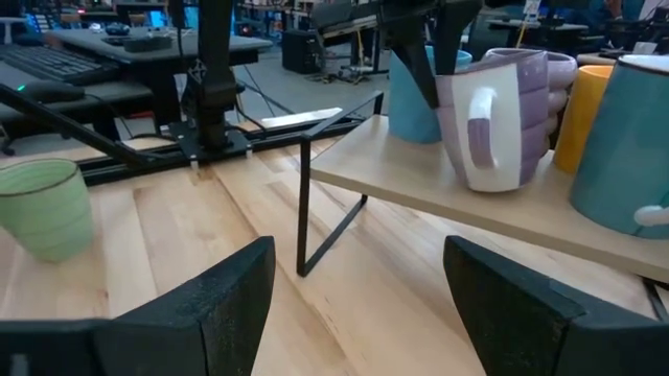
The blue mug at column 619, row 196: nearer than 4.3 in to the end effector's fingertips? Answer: No.
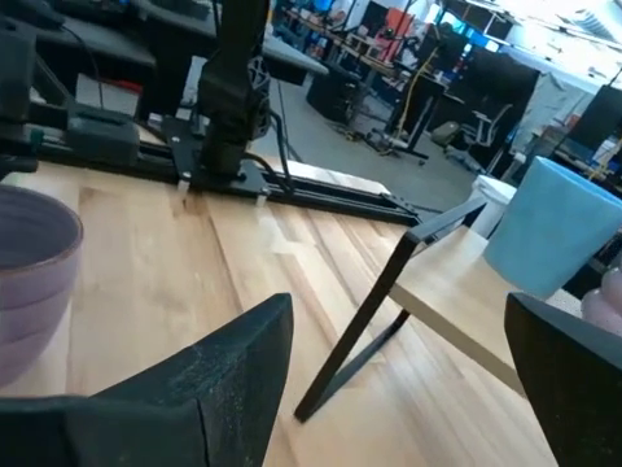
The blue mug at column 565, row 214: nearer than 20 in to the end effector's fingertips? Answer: Yes.
